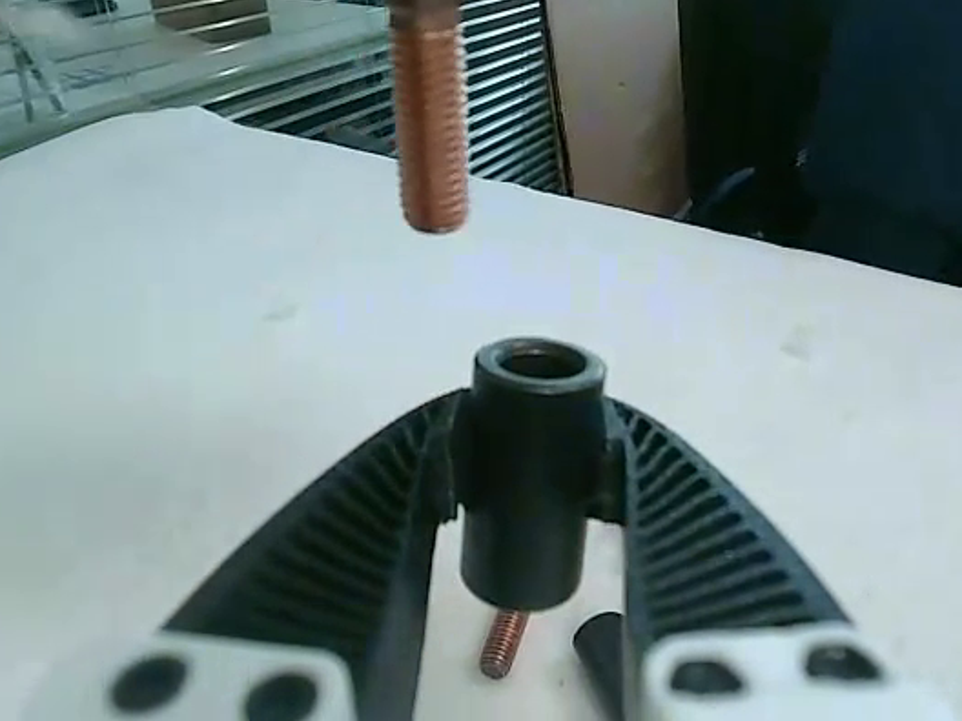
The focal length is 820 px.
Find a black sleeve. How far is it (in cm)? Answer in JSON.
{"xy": [536, 468], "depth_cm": 11.9}
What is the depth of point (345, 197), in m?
0.552
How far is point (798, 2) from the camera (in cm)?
56.1
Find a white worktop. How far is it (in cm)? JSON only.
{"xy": [179, 266], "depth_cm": 46.5}
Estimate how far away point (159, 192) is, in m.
0.560
